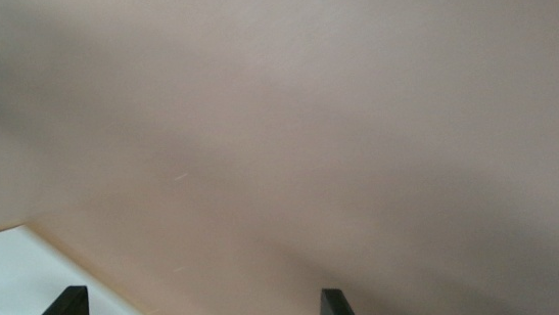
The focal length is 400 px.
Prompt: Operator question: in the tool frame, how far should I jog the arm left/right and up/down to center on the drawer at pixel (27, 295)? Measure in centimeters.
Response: left 17.9 / down 9.4

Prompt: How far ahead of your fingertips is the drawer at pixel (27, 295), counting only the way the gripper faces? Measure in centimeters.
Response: 19.1

